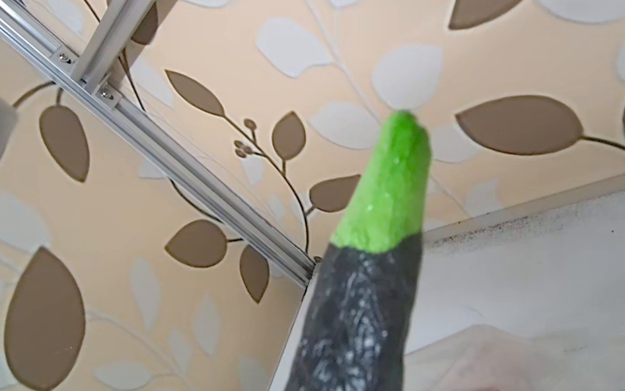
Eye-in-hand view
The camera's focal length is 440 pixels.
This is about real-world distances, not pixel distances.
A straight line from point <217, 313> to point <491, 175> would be 17.0 inches long.
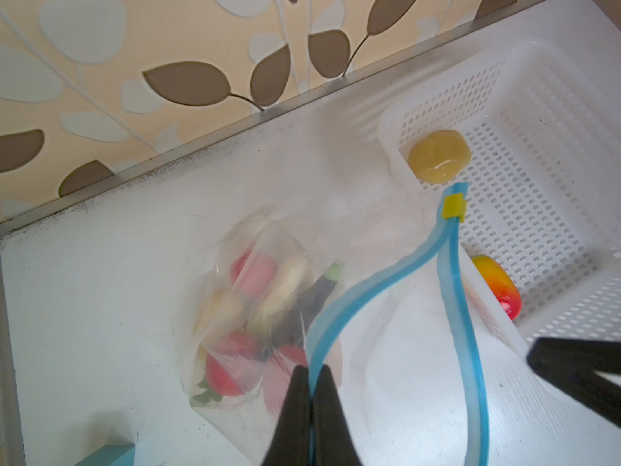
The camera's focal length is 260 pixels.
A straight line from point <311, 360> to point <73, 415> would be 18.2 inches long.
